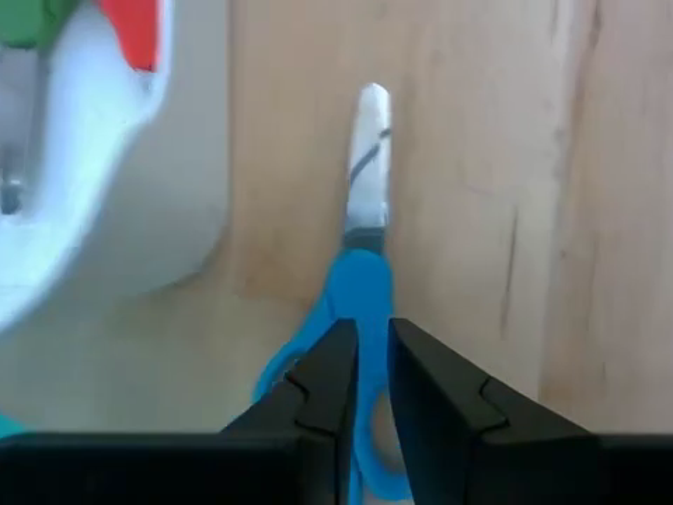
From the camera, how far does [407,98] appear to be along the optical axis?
0.135m

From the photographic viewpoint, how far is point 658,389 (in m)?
0.127

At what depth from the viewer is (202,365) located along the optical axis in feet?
0.425

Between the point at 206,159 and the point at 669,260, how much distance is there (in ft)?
0.443

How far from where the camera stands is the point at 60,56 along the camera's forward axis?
5.30 inches

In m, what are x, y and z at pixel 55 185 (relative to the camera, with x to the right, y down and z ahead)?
(-0.084, -0.020, 0.134)

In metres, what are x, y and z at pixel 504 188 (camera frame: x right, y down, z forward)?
(0.049, -0.018, 0.132)

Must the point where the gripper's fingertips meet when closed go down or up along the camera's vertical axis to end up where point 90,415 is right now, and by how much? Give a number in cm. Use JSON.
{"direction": "down", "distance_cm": 2.8}

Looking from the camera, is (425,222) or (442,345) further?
(425,222)

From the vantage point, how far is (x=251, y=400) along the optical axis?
0.125 meters

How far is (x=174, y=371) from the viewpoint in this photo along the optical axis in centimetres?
13.0

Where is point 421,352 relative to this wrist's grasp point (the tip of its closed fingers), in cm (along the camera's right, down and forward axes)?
(0.7, -0.2, -2.5)

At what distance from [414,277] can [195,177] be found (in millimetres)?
68

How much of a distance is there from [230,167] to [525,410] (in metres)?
0.103

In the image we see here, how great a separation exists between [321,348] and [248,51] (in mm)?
96

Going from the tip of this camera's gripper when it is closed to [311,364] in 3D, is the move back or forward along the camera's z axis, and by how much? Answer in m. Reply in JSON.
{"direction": "back", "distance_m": 0.031}

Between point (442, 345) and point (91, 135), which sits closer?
point (442, 345)

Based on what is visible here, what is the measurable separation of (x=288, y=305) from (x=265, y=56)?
0.075m

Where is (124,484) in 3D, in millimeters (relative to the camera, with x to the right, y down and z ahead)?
(-17, 18, 35)

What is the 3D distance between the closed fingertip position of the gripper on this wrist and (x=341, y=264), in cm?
2.1

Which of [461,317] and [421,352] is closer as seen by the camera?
[421,352]

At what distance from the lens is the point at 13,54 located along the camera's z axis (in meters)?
0.131

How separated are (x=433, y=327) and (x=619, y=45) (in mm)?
99

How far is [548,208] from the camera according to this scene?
0.431ft

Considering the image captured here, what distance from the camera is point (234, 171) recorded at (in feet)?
0.441
